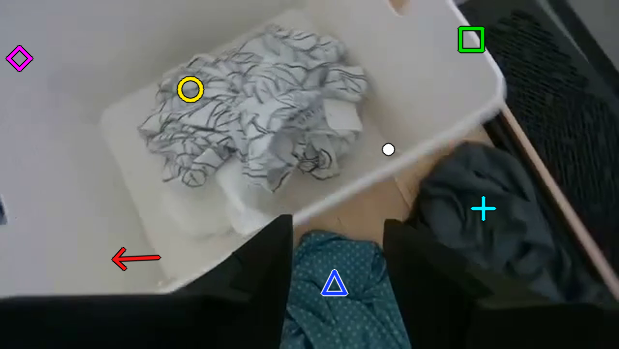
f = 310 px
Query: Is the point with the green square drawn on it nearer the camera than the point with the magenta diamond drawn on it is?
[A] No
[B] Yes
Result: B
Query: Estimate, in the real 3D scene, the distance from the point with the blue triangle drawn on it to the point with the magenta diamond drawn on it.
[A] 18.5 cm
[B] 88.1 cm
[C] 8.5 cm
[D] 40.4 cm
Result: D
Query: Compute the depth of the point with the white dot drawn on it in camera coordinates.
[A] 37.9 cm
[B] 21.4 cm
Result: A
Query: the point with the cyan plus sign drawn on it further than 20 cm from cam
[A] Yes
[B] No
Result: A
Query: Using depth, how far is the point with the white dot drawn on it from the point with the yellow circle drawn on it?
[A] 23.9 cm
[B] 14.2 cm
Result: A
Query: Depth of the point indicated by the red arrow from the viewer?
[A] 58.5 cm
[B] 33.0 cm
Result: B
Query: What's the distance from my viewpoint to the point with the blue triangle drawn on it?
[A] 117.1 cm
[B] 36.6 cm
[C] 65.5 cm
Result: B
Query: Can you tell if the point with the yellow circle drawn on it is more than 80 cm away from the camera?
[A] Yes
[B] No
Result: B
